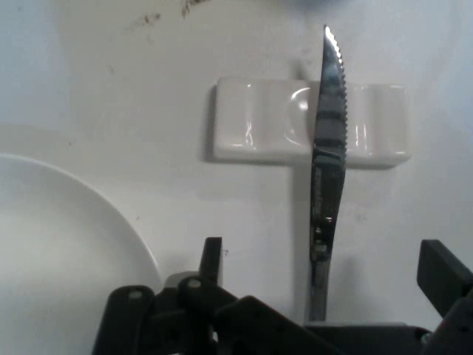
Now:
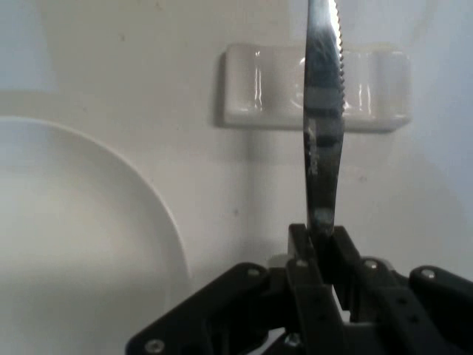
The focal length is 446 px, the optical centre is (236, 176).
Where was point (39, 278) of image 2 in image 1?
[15, 321]
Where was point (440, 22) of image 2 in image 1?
[441, 55]
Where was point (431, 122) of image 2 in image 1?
[433, 158]
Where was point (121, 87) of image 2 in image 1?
[108, 121]
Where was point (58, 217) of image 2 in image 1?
[38, 256]
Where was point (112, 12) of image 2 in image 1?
[102, 45]
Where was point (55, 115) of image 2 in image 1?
[40, 149]
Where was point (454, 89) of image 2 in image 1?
[456, 124]
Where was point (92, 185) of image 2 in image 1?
[74, 222]
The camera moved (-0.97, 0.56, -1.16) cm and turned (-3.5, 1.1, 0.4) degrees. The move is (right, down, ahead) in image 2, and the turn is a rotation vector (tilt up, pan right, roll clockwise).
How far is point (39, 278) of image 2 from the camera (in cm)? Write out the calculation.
In image 1: (15, 321)
Lens distortion: small
With the camera's turn undone = (15, 321) rotated by (3.5, -1.1, -0.4) degrees = (9, 294)
Shift in x = 9 - 39 = -30 px
Pixels from centre = 9 - 236 = -227 px
Depth = (focal length * move right - pixels from centre * move ahead) / shift = (446 * (-0.97) - (-227) * (-1.16)) / (-30) = (-432.62 - 263.32) / (-30) = -695.94 / (-30) = 23.2 cm
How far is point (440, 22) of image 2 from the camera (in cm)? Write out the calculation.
In image 1: (441, 55)
Lens distortion: small
With the camera's turn undone = (441, 55) rotated by (3.5, -1.1, -0.4) degrees = (433, 25)
Shift in x = 433 - 440 = -7 px, too small to triangulate
Depth: about 26.4 cm
